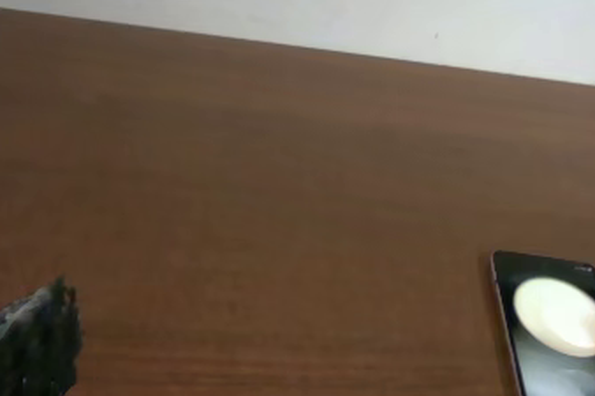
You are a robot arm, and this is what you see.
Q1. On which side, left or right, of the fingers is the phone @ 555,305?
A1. Pretty sure it's right.

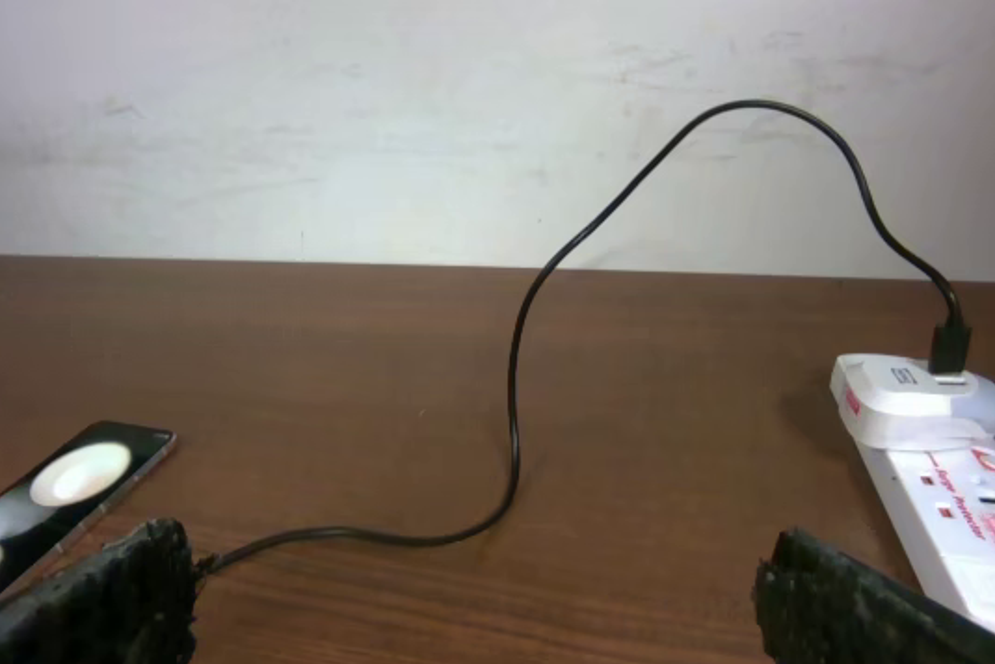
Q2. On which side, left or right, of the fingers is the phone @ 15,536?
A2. Pretty sure it's left.

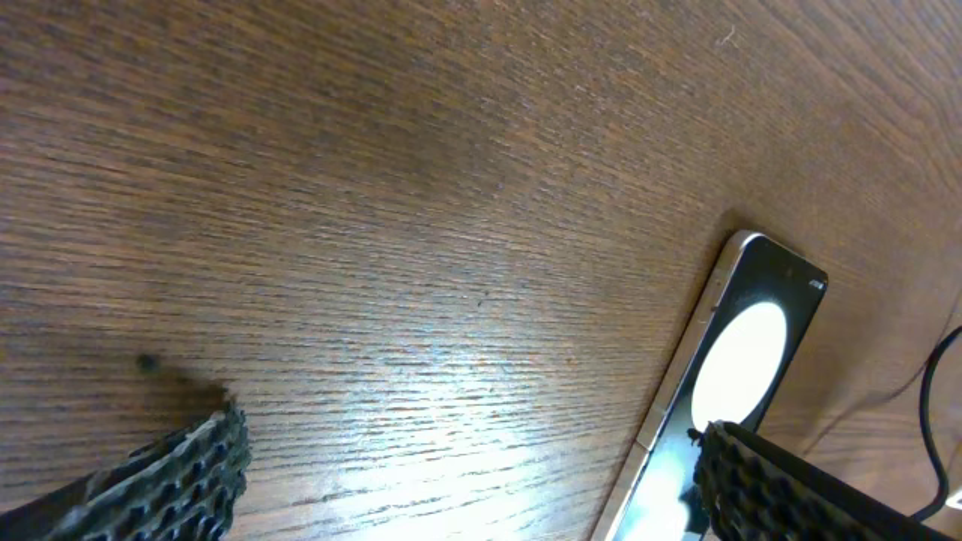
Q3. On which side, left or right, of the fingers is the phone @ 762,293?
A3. Pretty sure it's right.

